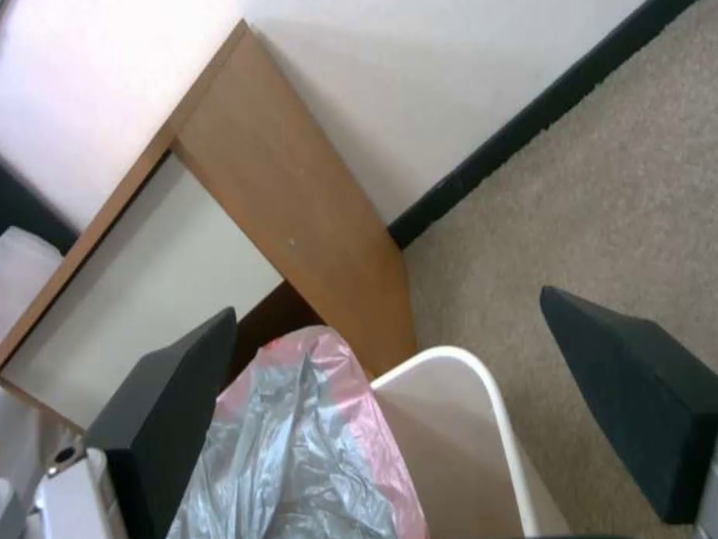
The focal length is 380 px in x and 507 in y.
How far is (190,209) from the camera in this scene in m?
0.38

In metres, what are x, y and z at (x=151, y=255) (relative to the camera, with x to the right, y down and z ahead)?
(-0.222, -0.011, 0.401)

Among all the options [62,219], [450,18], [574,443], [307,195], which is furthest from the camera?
[62,219]

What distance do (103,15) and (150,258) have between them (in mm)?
395

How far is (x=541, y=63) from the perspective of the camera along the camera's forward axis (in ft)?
2.19

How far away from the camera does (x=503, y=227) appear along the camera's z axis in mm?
667

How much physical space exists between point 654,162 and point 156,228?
0.66 metres

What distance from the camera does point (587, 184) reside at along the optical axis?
23.51 inches

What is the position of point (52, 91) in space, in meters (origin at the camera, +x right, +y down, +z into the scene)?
(-0.528, -0.229, 0.644)

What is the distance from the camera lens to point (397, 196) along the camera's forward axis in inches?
30.85

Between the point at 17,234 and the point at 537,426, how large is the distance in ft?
2.95

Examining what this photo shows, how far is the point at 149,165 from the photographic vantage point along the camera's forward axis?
13.16 inches

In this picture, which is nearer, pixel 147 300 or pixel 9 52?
pixel 147 300

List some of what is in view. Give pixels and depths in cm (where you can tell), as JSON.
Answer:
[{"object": "table", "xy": [298, 199], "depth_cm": 50.4}, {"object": "garbage bag", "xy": [298, 455]}, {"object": "trash can", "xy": [468, 424]}]

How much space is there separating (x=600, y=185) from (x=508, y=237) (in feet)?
0.48

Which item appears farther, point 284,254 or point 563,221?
point 563,221

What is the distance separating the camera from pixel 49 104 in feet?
2.14

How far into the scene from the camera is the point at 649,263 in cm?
48.3
